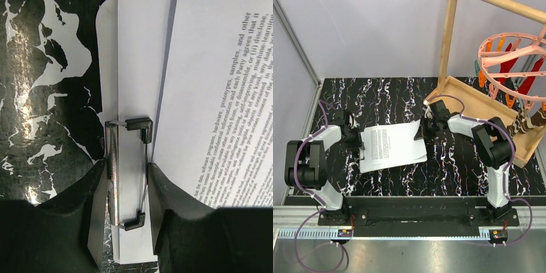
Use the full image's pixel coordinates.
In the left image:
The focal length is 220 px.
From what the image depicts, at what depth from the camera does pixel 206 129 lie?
0.14 m

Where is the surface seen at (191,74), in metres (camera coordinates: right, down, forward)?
(0.029, -0.033, 0.118)

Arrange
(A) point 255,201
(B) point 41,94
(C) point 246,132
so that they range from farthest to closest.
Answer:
(A) point 255,201 → (C) point 246,132 → (B) point 41,94

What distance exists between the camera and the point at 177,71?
0.12 meters

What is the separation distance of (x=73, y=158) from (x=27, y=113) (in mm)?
40

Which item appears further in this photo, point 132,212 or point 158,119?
point 132,212

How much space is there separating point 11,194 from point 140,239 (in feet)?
0.39

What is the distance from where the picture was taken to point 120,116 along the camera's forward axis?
0.422 feet

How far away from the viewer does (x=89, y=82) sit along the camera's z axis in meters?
0.12

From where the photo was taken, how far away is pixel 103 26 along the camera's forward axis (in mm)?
104

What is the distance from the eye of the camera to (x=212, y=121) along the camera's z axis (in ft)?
0.44

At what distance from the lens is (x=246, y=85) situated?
0.407 feet

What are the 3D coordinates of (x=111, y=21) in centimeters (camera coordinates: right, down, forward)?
(-1.2, -5.4, 10.3)

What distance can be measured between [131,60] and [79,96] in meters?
0.04

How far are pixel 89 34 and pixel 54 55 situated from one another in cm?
2.0

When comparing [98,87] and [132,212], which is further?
[132,212]

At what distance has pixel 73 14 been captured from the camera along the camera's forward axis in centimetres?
10.3
